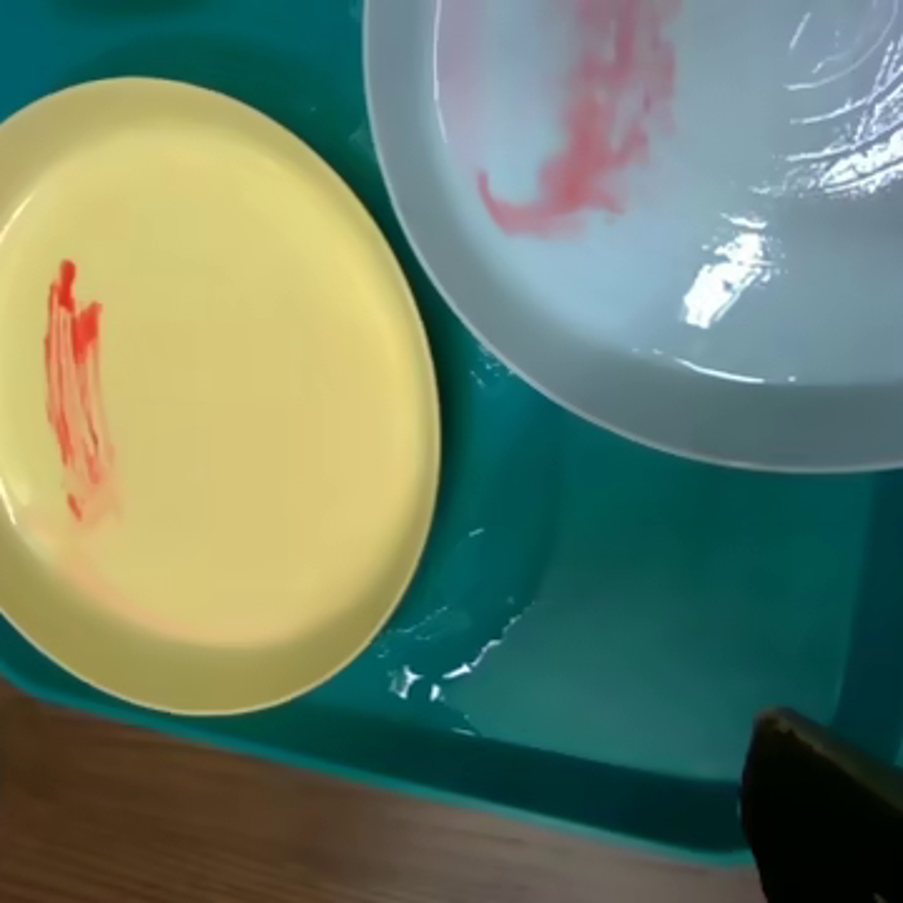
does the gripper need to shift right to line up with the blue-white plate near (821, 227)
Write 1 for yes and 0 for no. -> 1
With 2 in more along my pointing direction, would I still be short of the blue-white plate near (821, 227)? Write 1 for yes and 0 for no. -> 1
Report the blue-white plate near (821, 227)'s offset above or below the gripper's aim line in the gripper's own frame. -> 1.6 in up
